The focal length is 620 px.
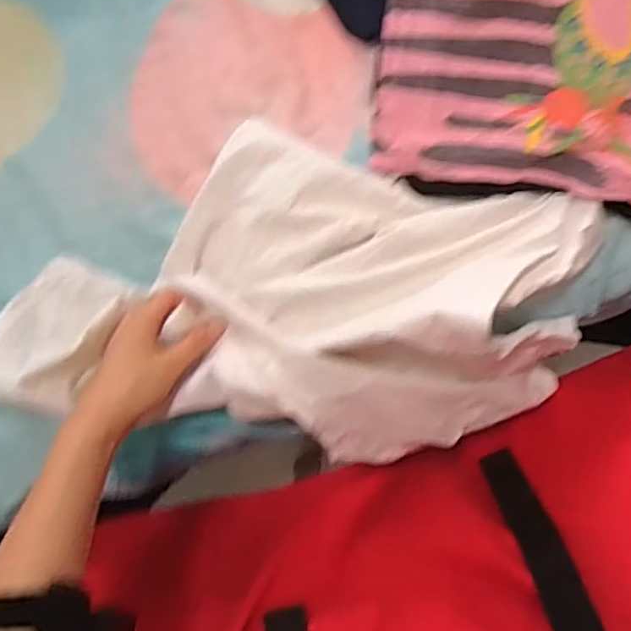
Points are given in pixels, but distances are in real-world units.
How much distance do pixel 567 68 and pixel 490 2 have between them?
7.6cm

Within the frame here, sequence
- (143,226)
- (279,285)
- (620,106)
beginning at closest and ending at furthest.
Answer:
(620,106) → (279,285) → (143,226)

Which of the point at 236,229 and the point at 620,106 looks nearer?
the point at 620,106

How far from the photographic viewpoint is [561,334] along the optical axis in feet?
1.613

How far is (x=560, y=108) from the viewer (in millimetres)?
414

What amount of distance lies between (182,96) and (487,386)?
0.362 meters

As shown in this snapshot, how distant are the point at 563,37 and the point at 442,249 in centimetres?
18.2

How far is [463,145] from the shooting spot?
17.51 inches

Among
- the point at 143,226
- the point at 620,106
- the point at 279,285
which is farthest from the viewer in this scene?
the point at 143,226

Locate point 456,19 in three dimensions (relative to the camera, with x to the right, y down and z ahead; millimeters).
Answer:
(104, -221, 421)

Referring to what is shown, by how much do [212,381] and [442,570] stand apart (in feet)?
0.753

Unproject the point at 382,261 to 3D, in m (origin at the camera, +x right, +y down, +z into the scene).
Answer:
(0.053, -0.044, 0.473)

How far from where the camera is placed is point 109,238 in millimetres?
550

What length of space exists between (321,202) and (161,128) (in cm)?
16.1

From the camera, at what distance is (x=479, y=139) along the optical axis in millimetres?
439

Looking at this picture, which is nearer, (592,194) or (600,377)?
(592,194)

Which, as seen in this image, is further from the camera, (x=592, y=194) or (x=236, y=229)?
(x=236, y=229)

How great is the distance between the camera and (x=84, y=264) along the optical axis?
549mm

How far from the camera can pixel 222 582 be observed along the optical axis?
1.879ft

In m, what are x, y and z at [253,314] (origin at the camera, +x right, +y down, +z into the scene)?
(-0.045, -0.006, 0.503)

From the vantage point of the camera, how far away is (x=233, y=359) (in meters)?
0.498

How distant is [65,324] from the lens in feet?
1.794

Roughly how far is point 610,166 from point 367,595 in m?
0.382
